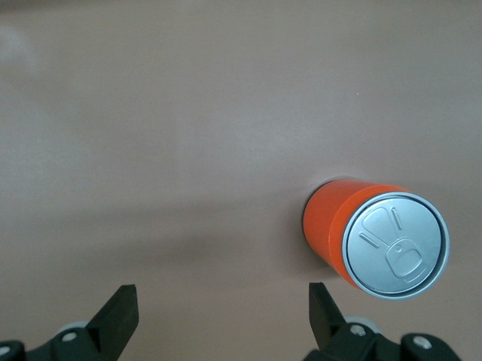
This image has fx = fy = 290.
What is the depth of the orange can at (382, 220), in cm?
43.9
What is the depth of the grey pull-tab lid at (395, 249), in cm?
44.0
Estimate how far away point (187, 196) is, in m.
0.613
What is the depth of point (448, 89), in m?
0.614
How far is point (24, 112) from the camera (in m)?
0.586
